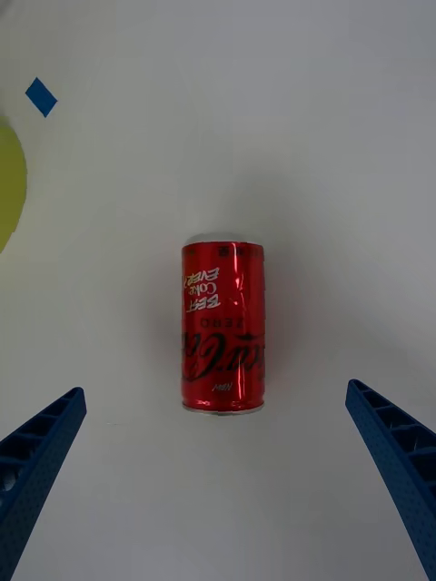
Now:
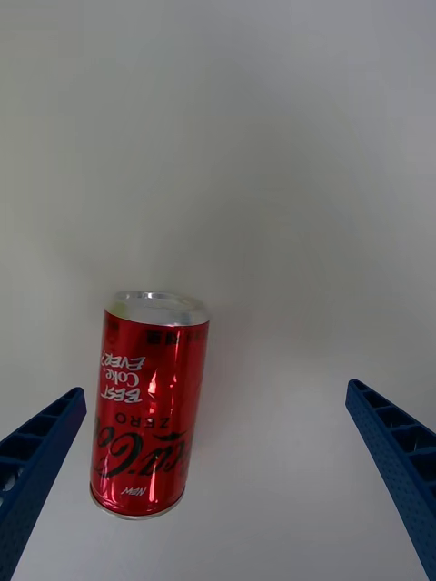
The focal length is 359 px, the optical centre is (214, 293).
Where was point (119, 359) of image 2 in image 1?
[199, 274]
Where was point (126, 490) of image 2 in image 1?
[216, 387]
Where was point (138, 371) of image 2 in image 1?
[215, 280]
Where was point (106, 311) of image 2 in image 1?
[184, 247]
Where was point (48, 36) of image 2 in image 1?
[123, 95]
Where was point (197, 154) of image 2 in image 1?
[236, 142]
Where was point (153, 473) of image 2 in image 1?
[237, 368]
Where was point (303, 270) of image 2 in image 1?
[332, 203]
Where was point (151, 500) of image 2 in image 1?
[237, 396]
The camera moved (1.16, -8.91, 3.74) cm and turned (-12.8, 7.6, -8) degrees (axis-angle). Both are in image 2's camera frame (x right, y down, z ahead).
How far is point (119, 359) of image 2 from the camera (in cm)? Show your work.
Match in image 1: (199, 274)
Lens distortion: small
Without the rotation = (199, 274) rotated by (12.8, -7.6, 8) degrees = (158, 185)
Shift in y = 185 - 359 = -174 px
Pixels from centre = 185 - 293 = -108 px
Depth = (focal length * move down - pixels from centre * move ahead) / shift = (359 * (-8.91) - (-108) * 3.74) / (-174) = (-3198.69 - (-403.92)) / (-174) = -2794.77 / (-174) = 16.1 cm
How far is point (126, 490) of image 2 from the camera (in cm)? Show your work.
Match in image 1: (216, 387)
Lens distortion: small
Without the rotation = (216, 387) rotated by (12.8, -7.6, 8) degrees = (161, 301)
Shift in y = 301 - 490 = -189 px
Pixels from centre = 301 - 293 = 8 px
Depth = (focal length * move down - pixels from centre * move ahead) / shift = (359 * (-8.91) - 8 * 3.74) / (-189) = (-3198.69 - 29.92) / (-189) = -3228.61 / (-189) = 17.1 cm
